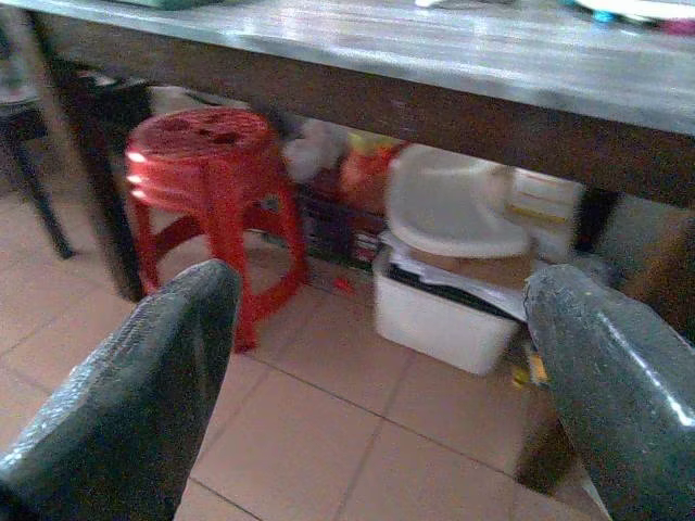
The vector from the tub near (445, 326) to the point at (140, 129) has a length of 747 mm.
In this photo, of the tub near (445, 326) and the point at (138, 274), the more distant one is the point at (138, 274).
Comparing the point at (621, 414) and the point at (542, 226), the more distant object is the point at (542, 226).
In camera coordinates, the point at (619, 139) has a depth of 409 mm.
